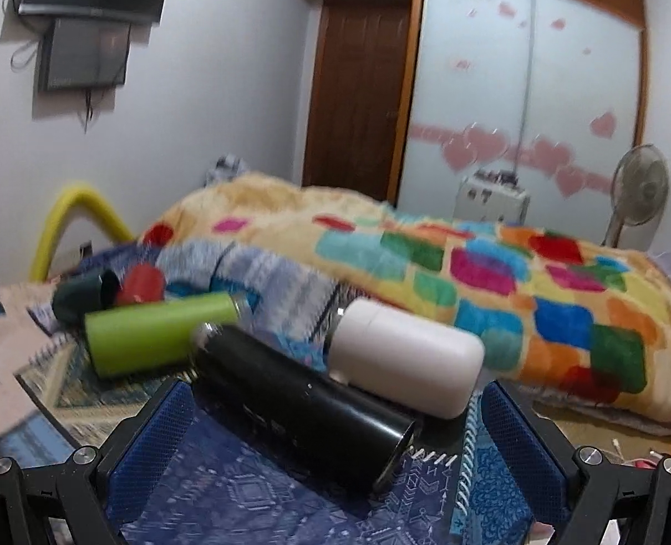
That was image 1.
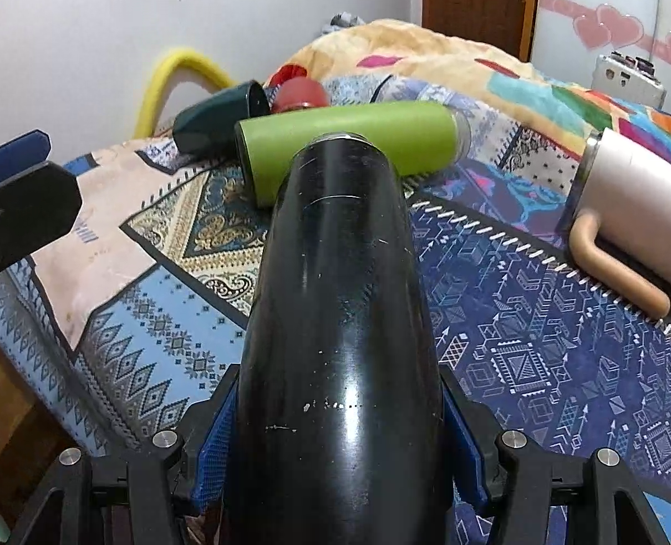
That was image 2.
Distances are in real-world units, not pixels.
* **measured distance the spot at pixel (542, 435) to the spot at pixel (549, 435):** 0.004 m.
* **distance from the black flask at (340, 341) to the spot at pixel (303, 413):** 0.020 m.
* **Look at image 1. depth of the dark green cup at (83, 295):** 0.326 m.
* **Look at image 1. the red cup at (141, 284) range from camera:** 0.367 m.
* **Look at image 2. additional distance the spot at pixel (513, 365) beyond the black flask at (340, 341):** 0.066 m.
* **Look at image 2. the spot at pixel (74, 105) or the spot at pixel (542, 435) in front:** The spot at pixel (542, 435).
